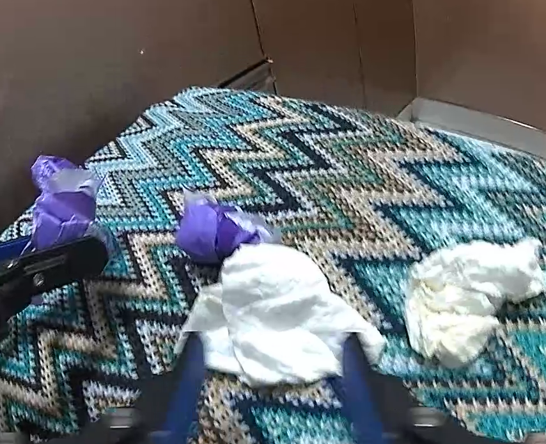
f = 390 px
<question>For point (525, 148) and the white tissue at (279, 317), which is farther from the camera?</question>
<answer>Point (525, 148).</answer>
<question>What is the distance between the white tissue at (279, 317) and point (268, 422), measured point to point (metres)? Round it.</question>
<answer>0.04 m.</answer>
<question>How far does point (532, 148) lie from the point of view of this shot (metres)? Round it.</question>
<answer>0.88 m.</answer>
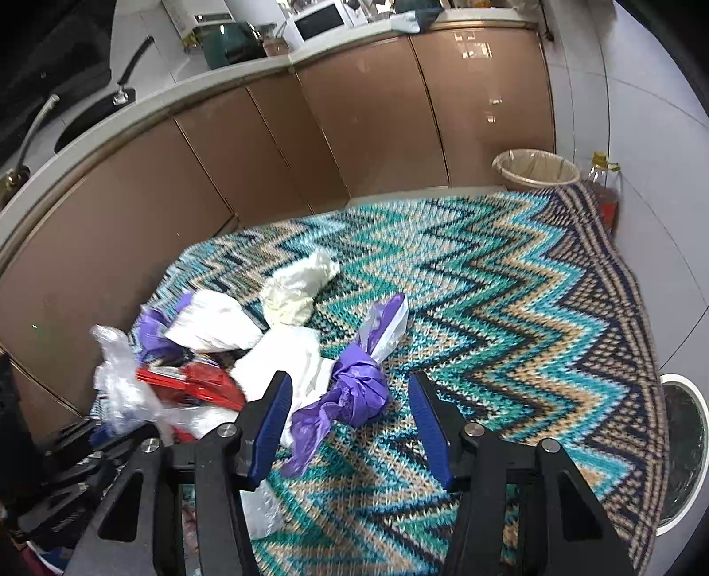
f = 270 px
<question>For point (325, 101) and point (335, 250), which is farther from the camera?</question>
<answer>Point (325, 101).</answer>
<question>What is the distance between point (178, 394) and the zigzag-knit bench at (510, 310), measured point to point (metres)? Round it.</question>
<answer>0.22 m.</answer>
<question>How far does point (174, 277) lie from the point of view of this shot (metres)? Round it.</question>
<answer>0.36 m.</answer>
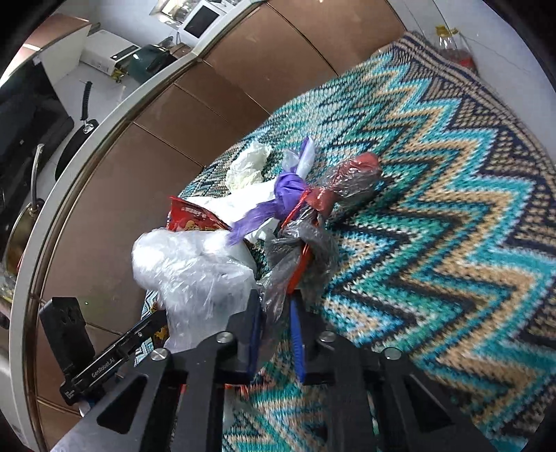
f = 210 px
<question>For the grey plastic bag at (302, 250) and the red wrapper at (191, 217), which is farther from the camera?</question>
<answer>The red wrapper.</answer>
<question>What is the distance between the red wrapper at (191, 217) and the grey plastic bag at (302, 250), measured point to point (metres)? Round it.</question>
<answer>0.12 m.</answer>
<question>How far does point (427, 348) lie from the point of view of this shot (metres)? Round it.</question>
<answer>0.07 m.</answer>
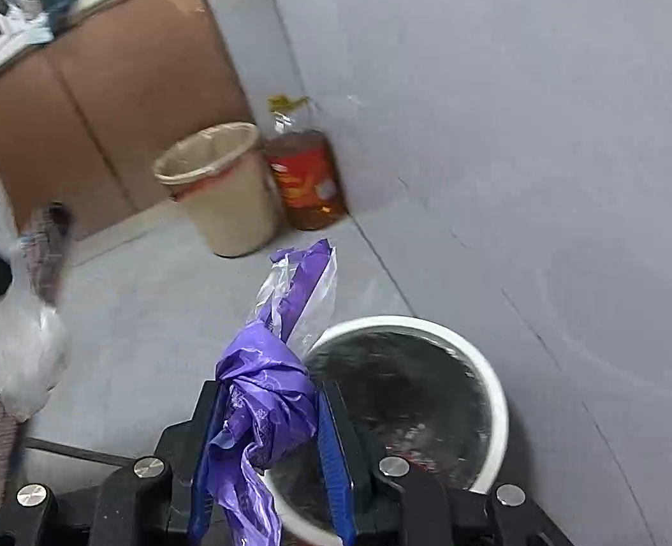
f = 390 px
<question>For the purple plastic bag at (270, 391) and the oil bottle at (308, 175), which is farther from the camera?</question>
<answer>The oil bottle.</answer>
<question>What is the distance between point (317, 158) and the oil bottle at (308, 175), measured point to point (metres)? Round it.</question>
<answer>0.05 m.</answer>
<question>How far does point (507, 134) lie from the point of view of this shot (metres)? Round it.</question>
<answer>0.27 m.</answer>
